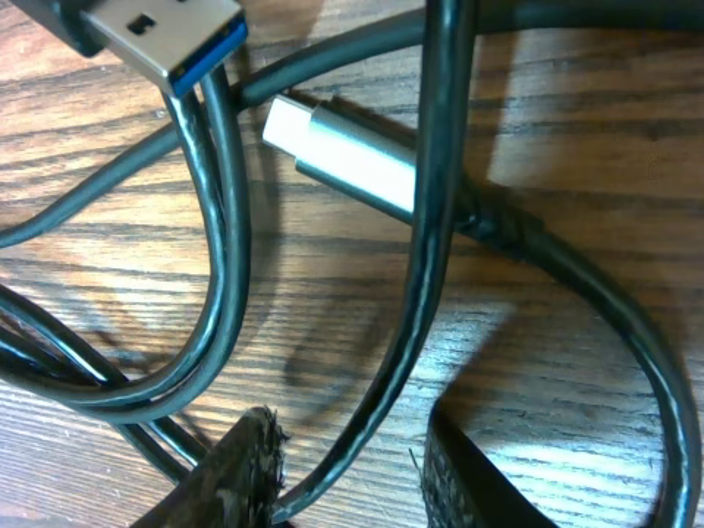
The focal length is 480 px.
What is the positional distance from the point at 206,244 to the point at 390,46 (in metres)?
0.05

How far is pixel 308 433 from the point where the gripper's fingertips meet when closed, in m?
0.02

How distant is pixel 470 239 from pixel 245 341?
5.5 cm

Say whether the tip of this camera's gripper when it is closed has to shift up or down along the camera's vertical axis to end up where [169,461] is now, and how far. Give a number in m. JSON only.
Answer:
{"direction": "down", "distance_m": 0.021}

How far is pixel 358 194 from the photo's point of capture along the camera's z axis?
0.244ft

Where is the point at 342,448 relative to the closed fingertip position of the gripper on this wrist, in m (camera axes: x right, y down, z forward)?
(-0.003, 0.004, 0.005)

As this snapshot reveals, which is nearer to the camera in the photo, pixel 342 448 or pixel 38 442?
pixel 342 448

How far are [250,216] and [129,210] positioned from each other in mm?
32

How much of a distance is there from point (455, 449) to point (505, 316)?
0.02 m

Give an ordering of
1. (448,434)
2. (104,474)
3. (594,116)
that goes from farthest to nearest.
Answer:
(104,474) → (448,434) → (594,116)

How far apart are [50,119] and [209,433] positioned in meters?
0.08

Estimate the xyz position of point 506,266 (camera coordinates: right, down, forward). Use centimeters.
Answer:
(2.4, 0.0, 7.5)

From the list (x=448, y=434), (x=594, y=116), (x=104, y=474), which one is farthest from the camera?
(x=104, y=474)

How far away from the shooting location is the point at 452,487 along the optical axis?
7.4 centimetres

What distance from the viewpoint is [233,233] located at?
0.08 meters

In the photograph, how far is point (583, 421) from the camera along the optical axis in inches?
3.25

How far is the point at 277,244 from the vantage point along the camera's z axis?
0.291 ft

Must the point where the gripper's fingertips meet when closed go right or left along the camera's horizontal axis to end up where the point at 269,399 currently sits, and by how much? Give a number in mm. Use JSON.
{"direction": "left", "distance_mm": 21}

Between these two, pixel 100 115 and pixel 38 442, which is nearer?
pixel 100 115

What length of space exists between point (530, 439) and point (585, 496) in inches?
0.64

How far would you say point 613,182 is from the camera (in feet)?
0.21

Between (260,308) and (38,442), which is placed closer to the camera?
(260,308)

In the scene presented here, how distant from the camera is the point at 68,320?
125 millimetres

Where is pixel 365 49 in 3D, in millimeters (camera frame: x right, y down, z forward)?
(2, -30, 66)

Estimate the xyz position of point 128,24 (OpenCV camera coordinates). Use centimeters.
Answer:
(-2.9, -3.1, 6.1)

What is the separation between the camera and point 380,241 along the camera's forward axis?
8.1 centimetres

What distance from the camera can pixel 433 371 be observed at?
0.09 metres
